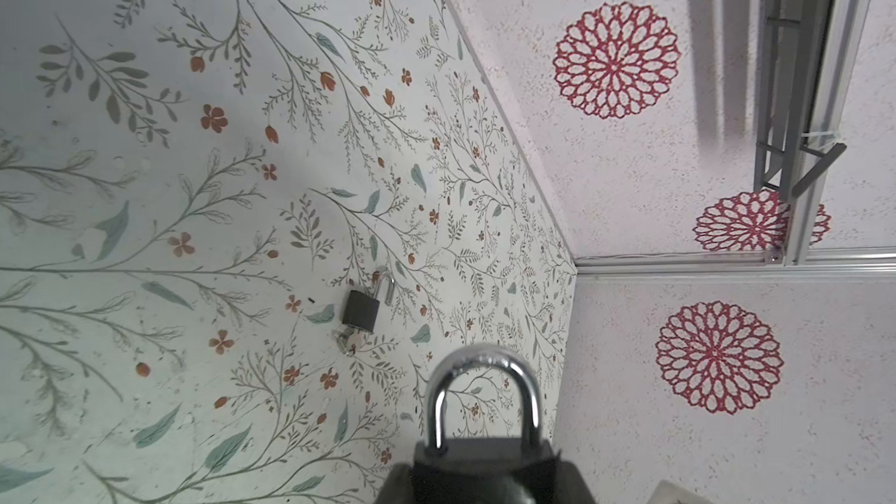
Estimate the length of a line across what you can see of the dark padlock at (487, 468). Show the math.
Physical size ~ 3.1 cm
Edge pixels: (413, 464), (554, 473)
Apparent size = sqrt((554 - 413)**2 + (473 - 464)**2) = 141 px
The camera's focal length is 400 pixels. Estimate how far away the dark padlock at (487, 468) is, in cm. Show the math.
Distance = focal length * physical size / apparent size = 400 * 3.1 / 141 = 8.8 cm
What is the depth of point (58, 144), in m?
0.199
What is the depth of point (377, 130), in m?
0.389
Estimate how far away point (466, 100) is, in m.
0.530
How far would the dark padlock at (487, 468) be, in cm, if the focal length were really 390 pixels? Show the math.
Distance = focal length * physical size / apparent size = 390 * 3.1 / 141 = 8.6 cm
